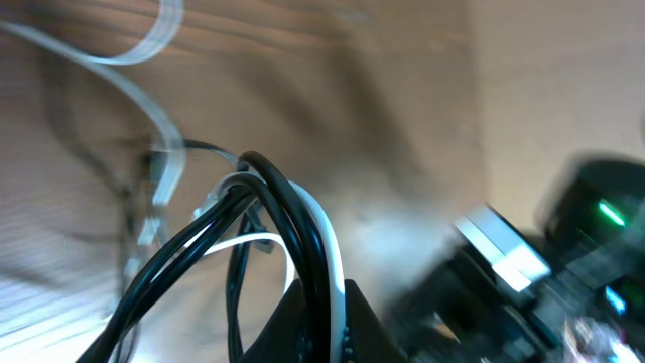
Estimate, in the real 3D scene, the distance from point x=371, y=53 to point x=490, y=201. Somewhere around 60.7 centimeters.
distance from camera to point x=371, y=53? Approximately 46.0 centimeters.
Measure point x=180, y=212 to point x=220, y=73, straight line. Looks like 12.4 centimeters.
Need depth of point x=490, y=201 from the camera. Roughly 87.5 centimeters from the viewpoint.
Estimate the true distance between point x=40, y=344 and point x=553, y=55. About 93.3 centimeters apart.
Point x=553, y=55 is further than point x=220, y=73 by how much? Close to 43.2 centimeters.
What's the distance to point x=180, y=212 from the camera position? It's roughly 25.9 centimeters from the lens.
